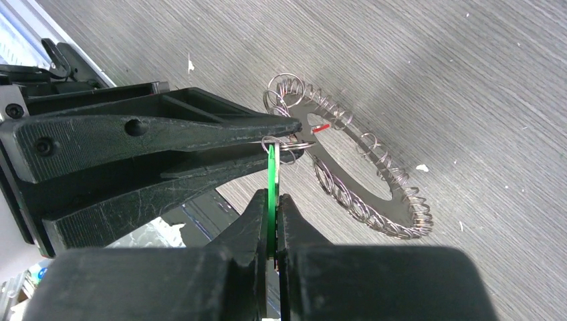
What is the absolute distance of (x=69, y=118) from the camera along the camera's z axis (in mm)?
109

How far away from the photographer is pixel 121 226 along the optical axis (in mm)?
131

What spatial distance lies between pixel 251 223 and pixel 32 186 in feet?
0.297

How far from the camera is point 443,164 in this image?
26.2cm

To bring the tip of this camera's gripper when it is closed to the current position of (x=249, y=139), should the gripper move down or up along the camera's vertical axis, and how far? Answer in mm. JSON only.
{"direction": "up", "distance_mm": 30}

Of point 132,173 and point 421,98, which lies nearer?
point 132,173

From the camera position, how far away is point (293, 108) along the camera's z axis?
11.99 inches

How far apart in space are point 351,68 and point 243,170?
17.8cm

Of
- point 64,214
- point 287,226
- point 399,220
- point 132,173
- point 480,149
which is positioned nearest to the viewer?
point 287,226

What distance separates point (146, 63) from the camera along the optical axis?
37.0 cm

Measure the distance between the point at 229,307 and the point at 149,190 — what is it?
0.354 ft

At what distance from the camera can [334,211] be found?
315 millimetres

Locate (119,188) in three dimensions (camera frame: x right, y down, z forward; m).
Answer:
(-0.075, 0.011, 0.135)

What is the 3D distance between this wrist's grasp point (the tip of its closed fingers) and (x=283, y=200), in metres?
0.021

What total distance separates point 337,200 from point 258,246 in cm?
24.2

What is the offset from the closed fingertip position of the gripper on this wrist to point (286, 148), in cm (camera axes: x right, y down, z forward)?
(0.7, -2.6, 0.8)

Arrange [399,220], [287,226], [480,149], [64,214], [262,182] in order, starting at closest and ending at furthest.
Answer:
[287,226] < [64,214] < [480,149] < [399,220] < [262,182]

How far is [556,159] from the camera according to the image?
229 millimetres

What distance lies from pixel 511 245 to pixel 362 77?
0.202 meters

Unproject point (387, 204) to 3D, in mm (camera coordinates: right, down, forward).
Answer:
(109, 42, 294)

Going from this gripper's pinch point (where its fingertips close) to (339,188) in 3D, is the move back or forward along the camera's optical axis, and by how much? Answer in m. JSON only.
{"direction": "forward", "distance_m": 0.160}

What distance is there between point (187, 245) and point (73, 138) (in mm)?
327

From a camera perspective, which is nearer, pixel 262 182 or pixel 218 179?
pixel 218 179

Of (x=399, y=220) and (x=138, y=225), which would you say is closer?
(x=138, y=225)

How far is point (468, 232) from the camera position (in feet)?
0.876

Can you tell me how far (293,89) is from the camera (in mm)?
299

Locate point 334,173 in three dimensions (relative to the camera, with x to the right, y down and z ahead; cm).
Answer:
(5.8, 1.0, 30.9)
